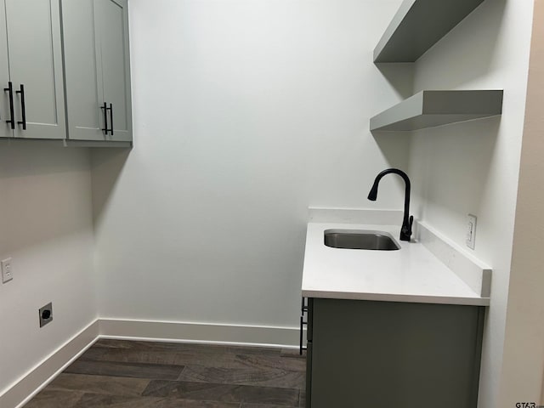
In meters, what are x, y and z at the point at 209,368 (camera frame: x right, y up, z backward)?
(-0.38, -0.99, -2.44)

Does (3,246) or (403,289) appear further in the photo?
(3,246)

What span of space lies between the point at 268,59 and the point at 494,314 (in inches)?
74.0

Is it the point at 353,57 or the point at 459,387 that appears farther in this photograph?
the point at 353,57

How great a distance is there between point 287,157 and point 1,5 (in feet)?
5.25

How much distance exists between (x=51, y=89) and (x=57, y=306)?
1.28 m

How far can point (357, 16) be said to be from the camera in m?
2.43

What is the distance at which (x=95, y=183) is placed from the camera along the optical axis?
8.93 ft

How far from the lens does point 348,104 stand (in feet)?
8.23

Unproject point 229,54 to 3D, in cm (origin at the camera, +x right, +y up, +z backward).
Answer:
(-26, 93, -253)

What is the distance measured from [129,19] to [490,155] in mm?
2251

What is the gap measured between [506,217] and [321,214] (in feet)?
4.57

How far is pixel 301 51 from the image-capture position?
8.17 feet

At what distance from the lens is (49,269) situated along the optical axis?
7.60 ft

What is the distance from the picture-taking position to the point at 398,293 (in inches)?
55.1

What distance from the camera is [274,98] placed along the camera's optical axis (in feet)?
8.32

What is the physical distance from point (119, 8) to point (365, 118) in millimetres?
1639

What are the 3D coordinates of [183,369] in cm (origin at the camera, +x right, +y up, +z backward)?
(-53, -99, -243)

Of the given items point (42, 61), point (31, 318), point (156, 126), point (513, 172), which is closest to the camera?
point (513, 172)

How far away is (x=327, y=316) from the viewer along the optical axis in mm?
1452

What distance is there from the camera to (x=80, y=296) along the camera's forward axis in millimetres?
2635

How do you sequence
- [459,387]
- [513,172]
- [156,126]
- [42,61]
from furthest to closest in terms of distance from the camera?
[156,126], [42,61], [459,387], [513,172]
